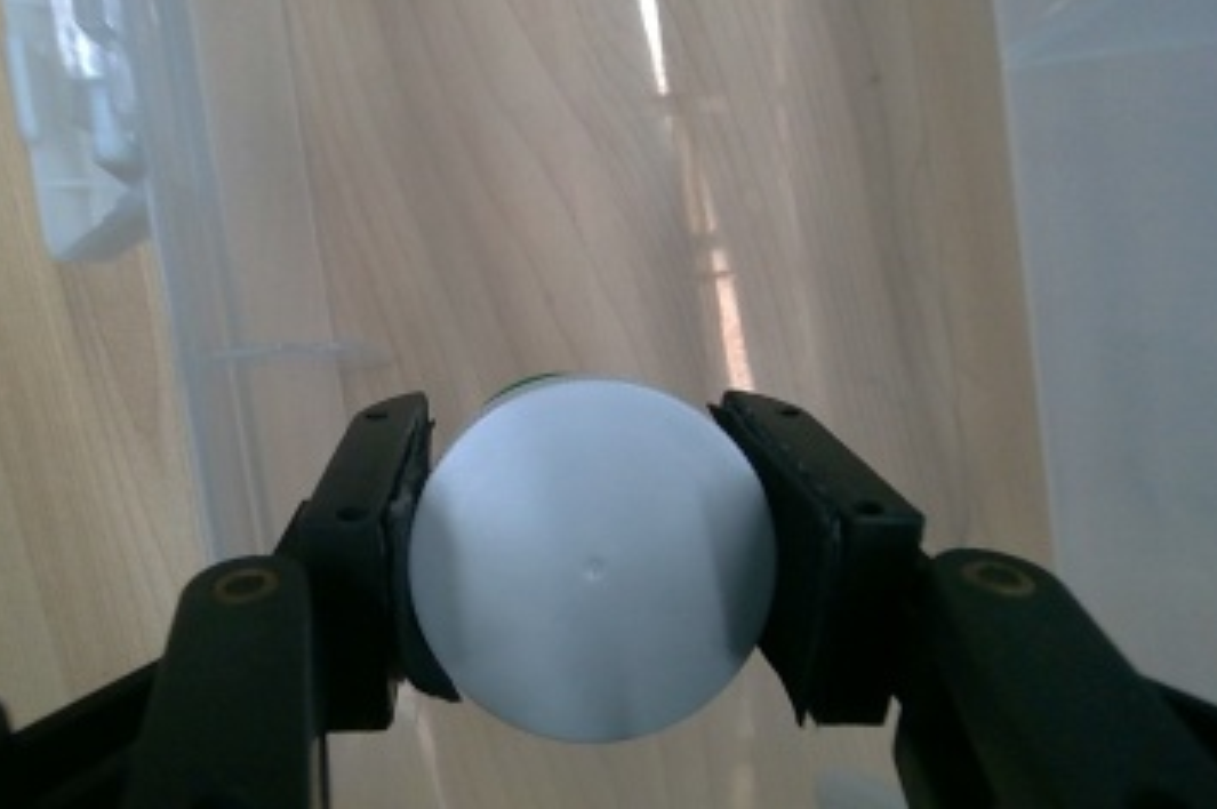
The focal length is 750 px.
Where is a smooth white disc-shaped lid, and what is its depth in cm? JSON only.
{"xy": [591, 553], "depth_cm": 7.3}
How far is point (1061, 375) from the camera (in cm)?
21.9
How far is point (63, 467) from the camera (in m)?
0.197
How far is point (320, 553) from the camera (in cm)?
7.0
